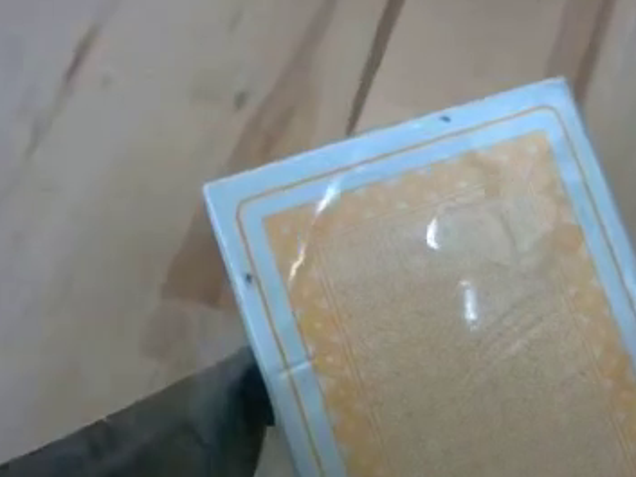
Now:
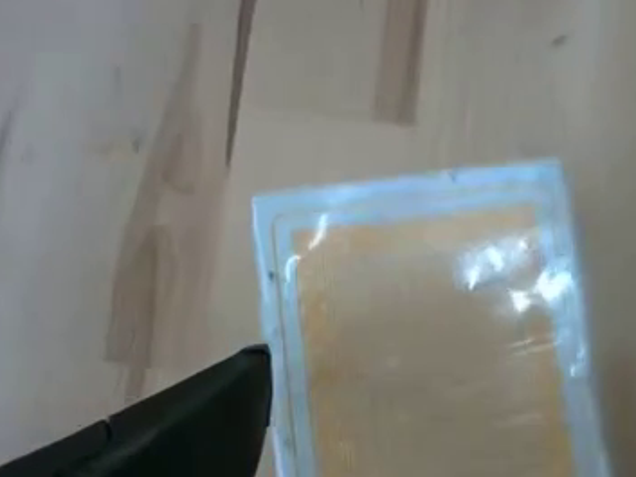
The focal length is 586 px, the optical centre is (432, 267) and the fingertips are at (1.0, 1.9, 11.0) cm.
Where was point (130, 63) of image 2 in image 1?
[249, 14]
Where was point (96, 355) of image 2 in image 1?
[133, 341]
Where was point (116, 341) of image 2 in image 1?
[159, 328]
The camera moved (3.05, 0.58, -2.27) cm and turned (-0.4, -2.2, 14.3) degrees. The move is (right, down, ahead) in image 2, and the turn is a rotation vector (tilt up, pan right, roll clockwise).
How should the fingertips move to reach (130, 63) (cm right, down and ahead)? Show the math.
In image 1: (249, 14)
Lens distortion: small
With the camera's turn undone = (249, 14) rotated by (0.4, 2.2, -14.3) degrees = (216, 62)
Parallax in x = 216 − 130 = 86 px
Pixels from centre = 216 − 432 = -216 px
Depth = (focal length × move right − pixels from centre × move ahead) / parallax = (586 × 3.05 − (-216) × (-2.27)) / 86 = (1787.3 − 490.32) / 86 = 1296.98 / 86 = 15.1 cm
Right of the camera = (x − centre x) × depth / focal length = (130 − 432) × 15.1 / 586 = -7.8 cm
Down from the camera = (y − centre y) × depth / focal length = (63 − 267) × 15.1 / 586 = -5.3 cm
From the fingertips = (right, down, depth) − fingertips = (-7.8, -5.3, 15.1) − (1.0, 1.9, 11.0) = (-8.8, -7.2, 4.1) cm
Would the fingertips close on that exact spot? no
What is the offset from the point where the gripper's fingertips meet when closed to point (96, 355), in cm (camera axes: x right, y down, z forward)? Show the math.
In image 1: (133, 341)
Lens distortion: small
With the camera's turn undone = (133, 341) rotated by (0.4, 2.2, -14.3) degrees = (187, 403)
Parallax in x = 187 − 96 = 91 px
Pixels from centre = 187 − 432 = -245 px
Depth = (focal length × move right − pixels from centre × move ahead) / parallax = (586 × 3.05 − (-245) × (-2.27)) / 91 = (1787.3 − 556.15) / 91 = 1231.15 / 91 = 13.5 cm
Right of the camera = (x − centre x) × depth / focal length = (96 − 432) × 13.5 / 586 = -7.7 cm
Down from the camera = (y − centre y) × depth / focal length = (355 − 267) × 13.5 / 586 = 2.0 cm
From the fingertips = (right, down, depth) − fingertips = (-7.7, 2.0, 13.5) − (1.0, 1.9, 11.0) = (-8.7, 0.1, 2.5) cm
Would the fingertips close on that exact spot? no
